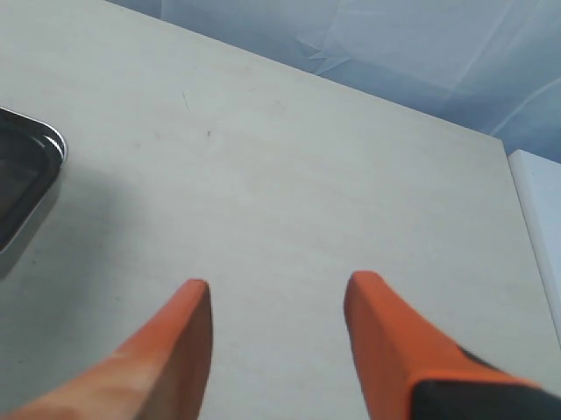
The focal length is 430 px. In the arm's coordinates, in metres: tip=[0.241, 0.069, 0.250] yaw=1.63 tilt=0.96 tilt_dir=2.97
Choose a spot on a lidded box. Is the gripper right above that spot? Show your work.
Lidded box: at (26, 175)
Spot straight below the gripper: (164, 415)
Offset right in the picture: about -0.155 m
Offset up in the picture: about 0.198 m
Picture right, in the arm's axes = (cos(yaw), sin(yaw)) = (cos(1.63), sin(1.63)) = (-0.059, 0.998)
Picture up, in the arm's axes = (-sin(yaw), cos(yaw)) = (-0.998, -0.059)
Move = offset right * picture right + offset up * picture up = -0.155 * (-0.059, 0.998) + 0.198 * (-0.998, -0.059) = (-0.188, -0.166) m
Target = tip + move = (0.241, 0.069) + (-0.188, -0.166) = (0.053, -0.097) m
Length of the move = sqrt((-0.188)^2 + (-0.166)^2) = 0.251 m
Lined up (within 0.02 m)? 0.251 >= 0.02, so no
